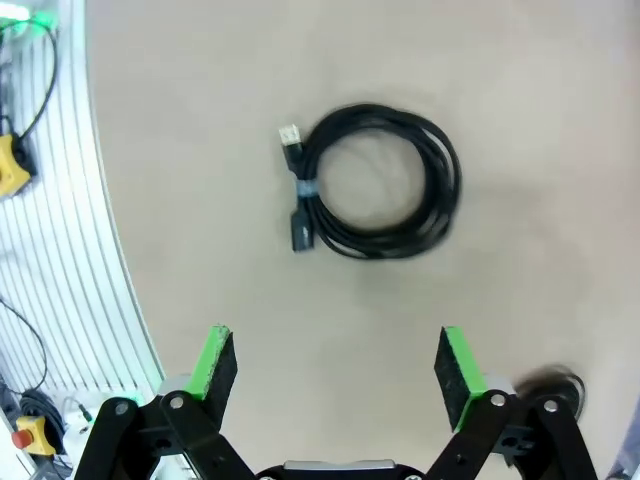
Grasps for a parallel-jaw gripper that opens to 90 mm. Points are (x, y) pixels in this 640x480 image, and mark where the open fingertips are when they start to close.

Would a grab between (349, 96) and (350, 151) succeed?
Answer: Yes

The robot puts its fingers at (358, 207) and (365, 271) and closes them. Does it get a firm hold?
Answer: Yes

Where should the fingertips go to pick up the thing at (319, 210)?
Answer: [[373, 263], [382, 217]]

